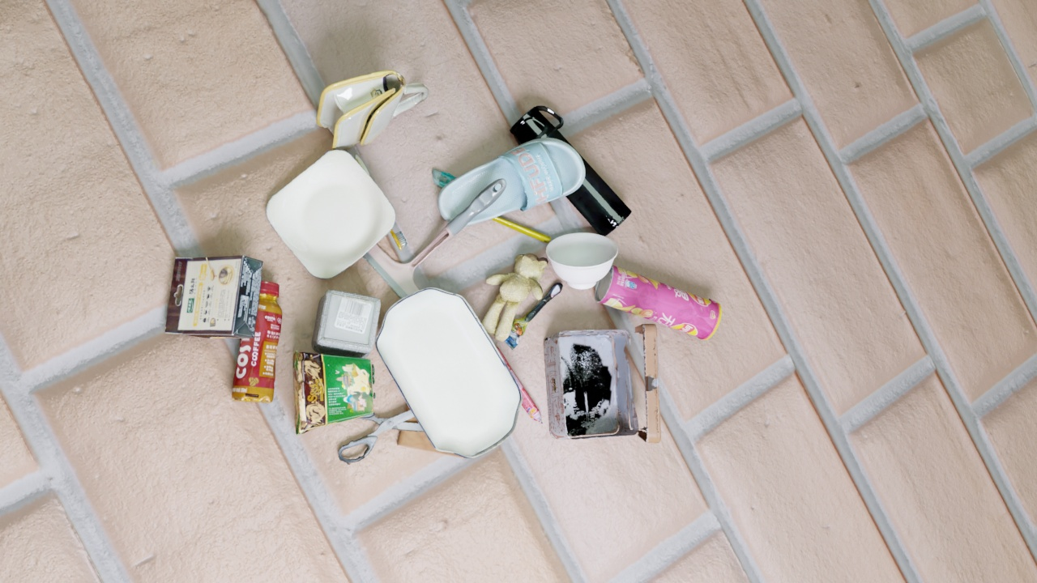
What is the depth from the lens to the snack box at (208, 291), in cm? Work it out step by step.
Opposite edges: (168, 298), (258, 298)
Actual span across the line of sight ≈ 12.9 cm
Span in pixels = 258 - 168 = 90 px
Focal length ≈ 740 px
Distance = focal length * actual span / span in pixels = 740 * 12.9 / 90 = 106.1 cm
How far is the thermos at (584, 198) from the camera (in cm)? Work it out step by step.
Opposite edges: (525, 113), (621, 223)
Actual span across the line of sight ≈ 24.9 cm
Span in pixels = sqrt((621 - 525)^2 + (223 - 113)^2) = 146 px
Distance = focal length * actual span / span in pixels = 740 * 24.9 / 146 = 126.2 cm
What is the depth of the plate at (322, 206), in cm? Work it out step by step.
Opposite edges: (289, 249), (374, 181)
Actual span across the line of sight ≈ 16.6 cm
Span in pixels = sqrt((374 - 289)^2 + (249 - 181)^2) = 109 px
Distance = focal length * actual span / span in pixels = 740 * 16.6 / 109 = 112.7 cm
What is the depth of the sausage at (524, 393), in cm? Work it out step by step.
Opposite edges: (495, 347), (541, 422)
Actual span across the line of sight ≈ 14.4 cm
Span in pixels = sqrt((541 - 495)^2 + (422 - 347)^2) = 88 px
Distance = focal length * actual span / span in pixels = 740 * 14.4 / 88 = 121.1 cm
